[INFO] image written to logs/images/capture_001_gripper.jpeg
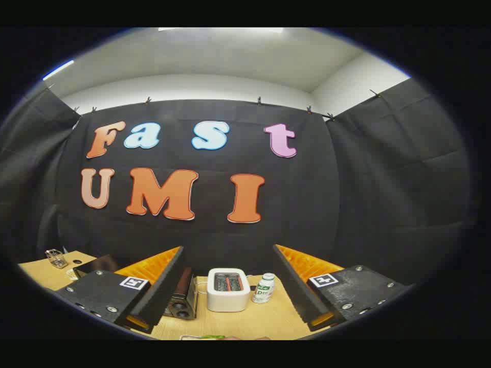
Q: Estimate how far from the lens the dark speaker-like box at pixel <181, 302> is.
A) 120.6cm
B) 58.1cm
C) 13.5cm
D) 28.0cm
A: D
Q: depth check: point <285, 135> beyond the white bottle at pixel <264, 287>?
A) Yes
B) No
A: A
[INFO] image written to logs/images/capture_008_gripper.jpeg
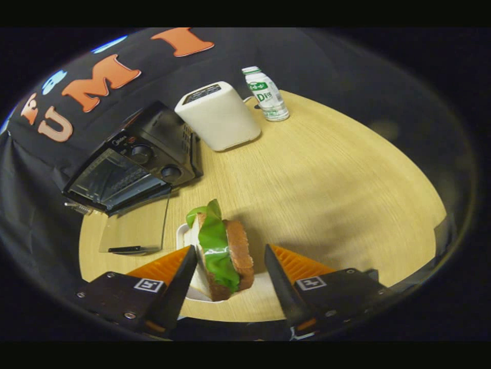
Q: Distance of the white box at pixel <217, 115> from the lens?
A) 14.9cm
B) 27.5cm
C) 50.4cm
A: B
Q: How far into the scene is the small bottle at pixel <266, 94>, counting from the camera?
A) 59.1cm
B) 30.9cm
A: B
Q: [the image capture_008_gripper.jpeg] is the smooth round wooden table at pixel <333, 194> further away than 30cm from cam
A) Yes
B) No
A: B
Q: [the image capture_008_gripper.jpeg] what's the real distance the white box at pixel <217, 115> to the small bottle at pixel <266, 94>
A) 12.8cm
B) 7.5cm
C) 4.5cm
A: A
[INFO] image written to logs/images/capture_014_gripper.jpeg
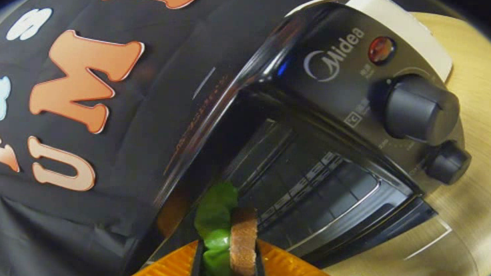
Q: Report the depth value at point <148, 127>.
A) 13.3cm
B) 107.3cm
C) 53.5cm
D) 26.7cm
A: C
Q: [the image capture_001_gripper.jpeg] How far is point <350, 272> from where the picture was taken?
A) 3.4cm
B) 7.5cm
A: B
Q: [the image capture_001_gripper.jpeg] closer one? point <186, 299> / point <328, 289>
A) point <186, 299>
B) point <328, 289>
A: B
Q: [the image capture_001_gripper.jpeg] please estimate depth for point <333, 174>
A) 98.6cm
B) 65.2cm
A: A
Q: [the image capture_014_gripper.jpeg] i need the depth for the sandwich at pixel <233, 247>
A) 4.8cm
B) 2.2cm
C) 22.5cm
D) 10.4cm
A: D
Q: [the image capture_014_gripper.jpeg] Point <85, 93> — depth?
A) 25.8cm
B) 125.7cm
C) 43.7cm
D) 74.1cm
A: C
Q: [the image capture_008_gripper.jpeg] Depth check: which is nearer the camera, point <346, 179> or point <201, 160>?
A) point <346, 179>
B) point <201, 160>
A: A
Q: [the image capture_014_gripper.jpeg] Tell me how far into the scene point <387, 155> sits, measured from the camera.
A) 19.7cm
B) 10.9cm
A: B
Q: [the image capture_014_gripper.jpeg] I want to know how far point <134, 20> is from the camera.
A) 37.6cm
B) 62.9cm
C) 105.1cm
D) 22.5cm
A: A
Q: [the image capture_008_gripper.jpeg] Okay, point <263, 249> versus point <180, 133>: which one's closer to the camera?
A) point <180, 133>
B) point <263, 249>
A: B
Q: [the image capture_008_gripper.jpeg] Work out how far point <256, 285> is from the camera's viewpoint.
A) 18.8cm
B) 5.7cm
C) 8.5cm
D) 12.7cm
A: A
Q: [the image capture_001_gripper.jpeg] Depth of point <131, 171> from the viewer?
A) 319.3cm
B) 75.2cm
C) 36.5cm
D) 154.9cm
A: B
